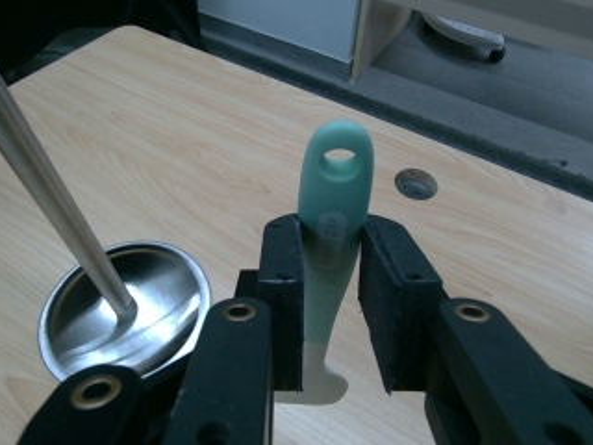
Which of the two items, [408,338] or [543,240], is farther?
[543,240]

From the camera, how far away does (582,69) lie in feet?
5.716

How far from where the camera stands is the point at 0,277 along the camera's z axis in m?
0.376

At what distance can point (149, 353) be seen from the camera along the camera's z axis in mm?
333

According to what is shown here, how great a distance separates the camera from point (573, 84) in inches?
65.59

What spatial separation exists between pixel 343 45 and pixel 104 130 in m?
1.248

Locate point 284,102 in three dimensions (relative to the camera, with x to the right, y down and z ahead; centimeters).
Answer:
(-1.7, -16.4, 55.3)

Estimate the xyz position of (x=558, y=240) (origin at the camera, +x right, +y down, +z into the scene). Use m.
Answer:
(0.276, 0.018, 0.422)

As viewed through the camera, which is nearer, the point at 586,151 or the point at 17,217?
the point at 17,217

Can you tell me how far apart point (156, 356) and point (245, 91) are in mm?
380

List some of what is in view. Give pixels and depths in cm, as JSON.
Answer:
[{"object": "teal handle", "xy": [330, 199], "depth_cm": 9.7}]

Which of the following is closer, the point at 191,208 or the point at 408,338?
the point at 408,338

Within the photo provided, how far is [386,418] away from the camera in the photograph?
31.1 cm

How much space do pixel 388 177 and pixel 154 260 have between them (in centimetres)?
27.2

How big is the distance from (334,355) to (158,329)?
0.500 ft

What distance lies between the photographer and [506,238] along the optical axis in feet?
1.383

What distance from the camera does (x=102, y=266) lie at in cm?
29.4

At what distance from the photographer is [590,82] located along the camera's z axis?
1677 millimetres
